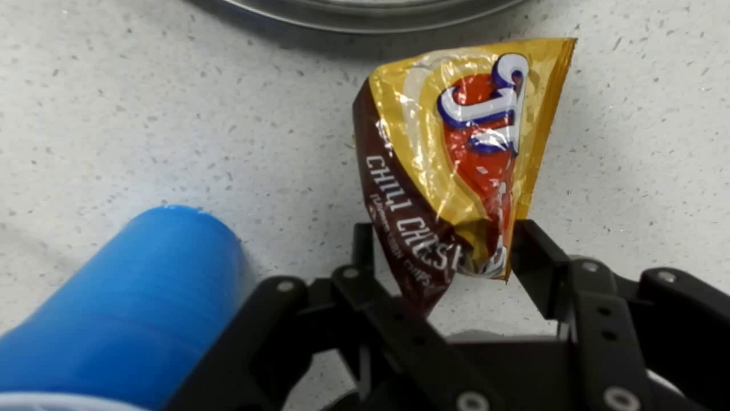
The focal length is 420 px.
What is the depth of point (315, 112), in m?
0.187
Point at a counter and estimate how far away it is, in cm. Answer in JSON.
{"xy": [142, 120], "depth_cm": 18.2}
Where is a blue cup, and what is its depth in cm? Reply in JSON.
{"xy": [142, 302], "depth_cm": 13.0}
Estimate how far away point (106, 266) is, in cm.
14.6
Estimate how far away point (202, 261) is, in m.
0.169
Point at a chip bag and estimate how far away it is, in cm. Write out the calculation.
Location: (450, 160)
Endpoints: (459, 48), (488, 277)
Size in pixels = √((488 − 459)² + (277 − 48)²) = 231 px
Real size ≈ 7.8 cm
Depth = focal length × real size / size in pixels = 420 × 7.8 / 231 = 14.2 cm
